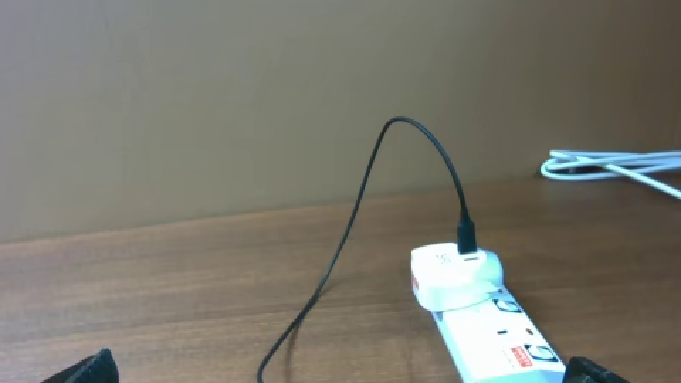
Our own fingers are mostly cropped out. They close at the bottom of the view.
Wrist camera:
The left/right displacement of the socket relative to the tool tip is 11cm to the right.
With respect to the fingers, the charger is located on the right.
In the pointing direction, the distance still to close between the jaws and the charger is 23cm.
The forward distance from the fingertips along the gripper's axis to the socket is 18cm.
